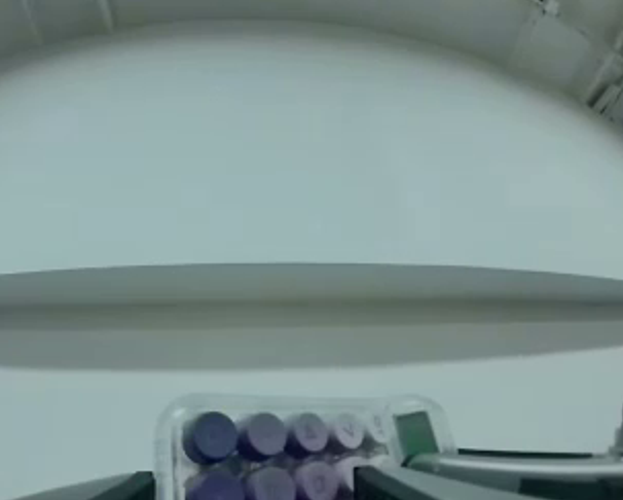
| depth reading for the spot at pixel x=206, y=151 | 699 mm. |
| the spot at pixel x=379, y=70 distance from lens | 1166 mm. |
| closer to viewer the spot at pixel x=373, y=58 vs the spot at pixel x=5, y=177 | The spot at pixel x=5, y=177. |
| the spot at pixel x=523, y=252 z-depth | 690 mm. |
